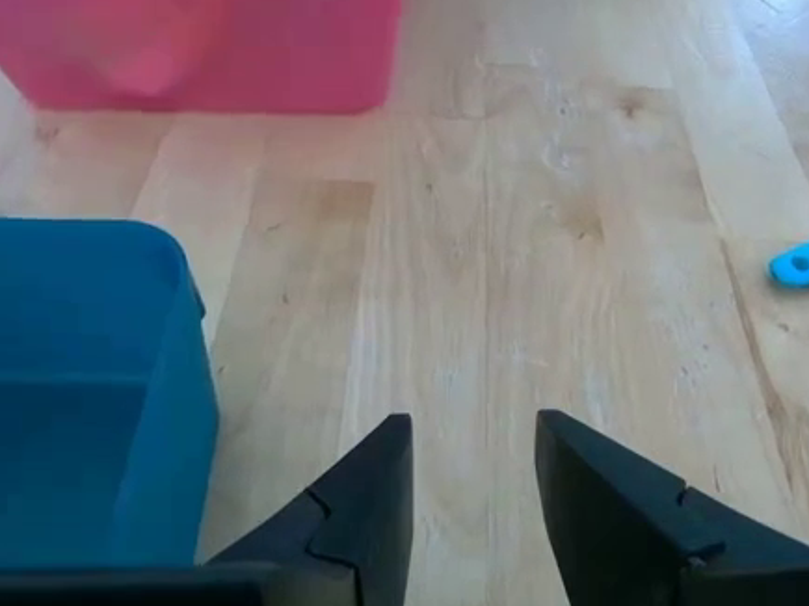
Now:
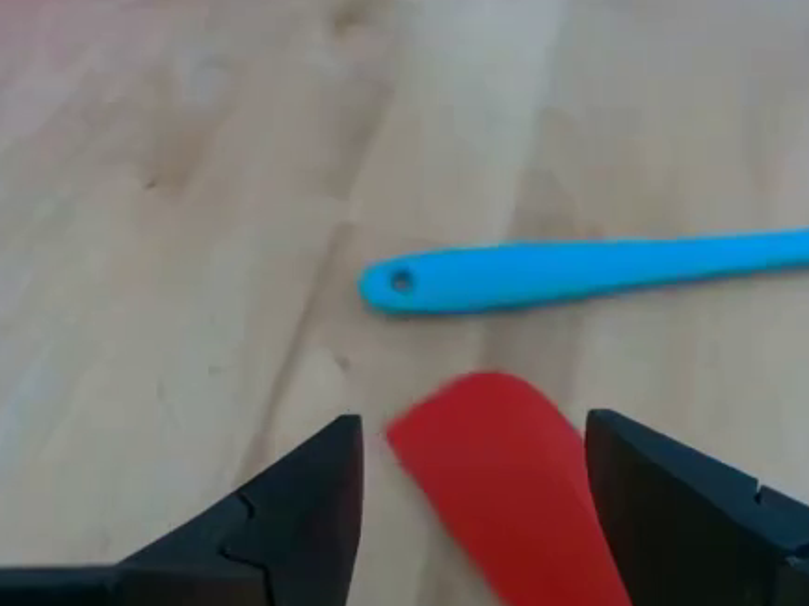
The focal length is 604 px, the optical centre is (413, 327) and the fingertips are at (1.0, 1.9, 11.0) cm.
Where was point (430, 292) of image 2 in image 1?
out of view
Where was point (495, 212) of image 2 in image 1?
out of view
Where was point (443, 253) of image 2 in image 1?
[808, 244]
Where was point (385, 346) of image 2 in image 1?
[804, 310]
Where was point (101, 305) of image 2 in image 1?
[602, 321]
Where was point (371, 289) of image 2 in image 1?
[781, 274]
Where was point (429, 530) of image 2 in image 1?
out of view
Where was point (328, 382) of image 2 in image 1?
[782, 340]
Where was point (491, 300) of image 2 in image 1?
out of view
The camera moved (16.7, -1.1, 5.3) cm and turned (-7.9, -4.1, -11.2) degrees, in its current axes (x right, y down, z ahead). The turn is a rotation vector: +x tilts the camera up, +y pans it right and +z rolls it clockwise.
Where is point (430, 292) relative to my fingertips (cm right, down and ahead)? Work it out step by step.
Match in image 1: out of view, so can't triangulate
Depth ≈ 15.4 cm
Right of the camera = (x − centre x) × depth / focal length = (430 − 413) × 15.4 / 604 = 0.4 cm
Down from the camera = (y − centre y) × depth / focal length = (292 − 327) × 15.4 / 604 = -0.9 cm
From the fingertips = (right, down, depth) − fingertips = (0.4, -0.9, 15.4) − (1.0, 1.9, 11.0) = (-0.6, -2.8, 4.4) cm
If I closed now, would that point be between the fingertips? no
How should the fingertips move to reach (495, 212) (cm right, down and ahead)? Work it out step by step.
Match in image 1: out of view, so can't triangulate
Depth ≈ 17.6 cm
Right of the camera = (x − centre x) × depth / focal length = (495 − 413) × 17.6 / 604 = 2.4 cm
Down from the camera = (y − centre y) × depth / focal length = (212 − 327) × 17.6 / 604 = -3.4 cm
From the fingertips = (right, down, depth) − fingertips = (2.4, -3.4, 17.6) − (1.0, 1.9, 11.0) = (1.4, -5.3, 6.6) cm
If I closed now, would that point be between the fingertips? no
